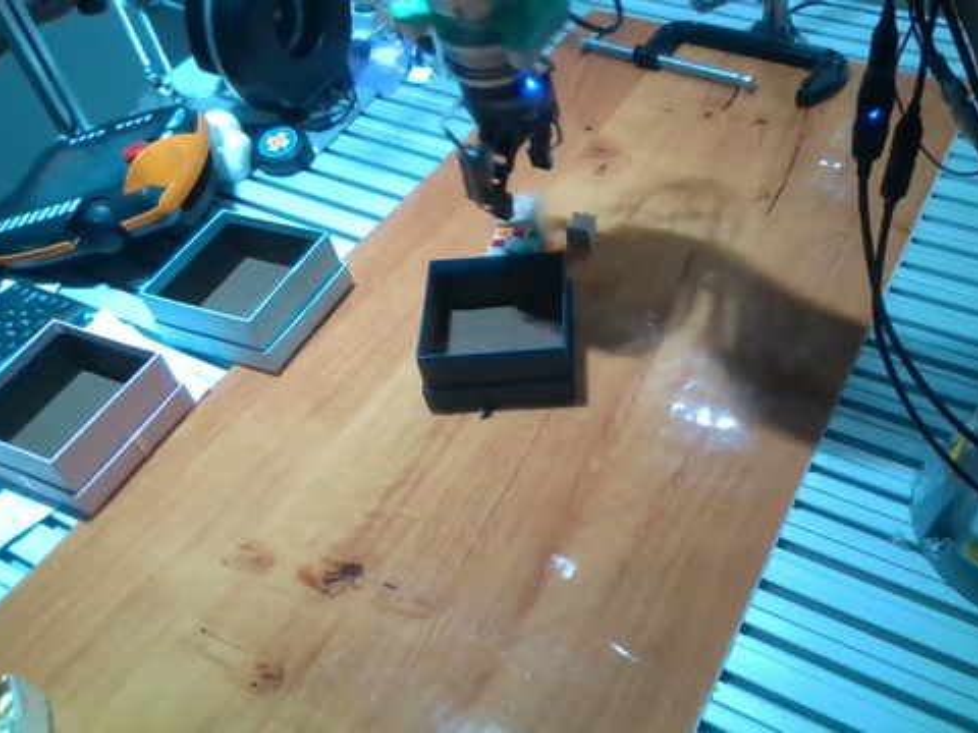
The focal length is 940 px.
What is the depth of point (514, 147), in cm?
91.6
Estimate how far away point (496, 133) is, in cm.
89.3
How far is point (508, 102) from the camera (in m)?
0.864
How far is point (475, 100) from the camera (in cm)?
86.9
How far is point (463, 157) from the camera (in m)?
0.890
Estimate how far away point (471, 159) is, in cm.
88.7
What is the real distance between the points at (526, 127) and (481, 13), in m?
0.166
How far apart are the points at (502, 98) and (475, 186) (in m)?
0.101
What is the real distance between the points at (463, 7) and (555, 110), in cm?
21.0
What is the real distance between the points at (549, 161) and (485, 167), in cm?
12.8
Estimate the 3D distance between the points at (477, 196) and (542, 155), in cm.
11.3
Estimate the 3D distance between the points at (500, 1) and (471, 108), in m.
0.130
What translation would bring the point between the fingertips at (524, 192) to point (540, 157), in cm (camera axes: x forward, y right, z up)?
0.9, 1.7, 3.9
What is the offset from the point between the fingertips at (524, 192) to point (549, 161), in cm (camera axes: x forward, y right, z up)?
0.7, 2.5, 3.4
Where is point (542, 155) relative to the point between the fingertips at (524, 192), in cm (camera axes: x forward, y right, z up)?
0.5, 1.9, 4.0
